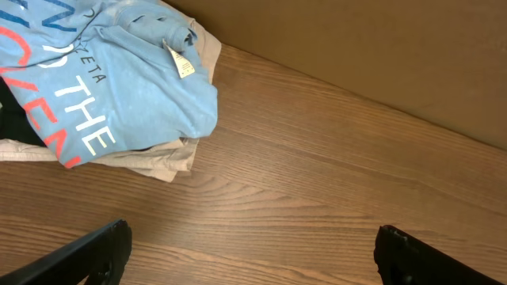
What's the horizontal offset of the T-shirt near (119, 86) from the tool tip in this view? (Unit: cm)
Approximately 16.8 cm to the left.
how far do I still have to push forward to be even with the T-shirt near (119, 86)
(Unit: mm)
Something like 244 mm.
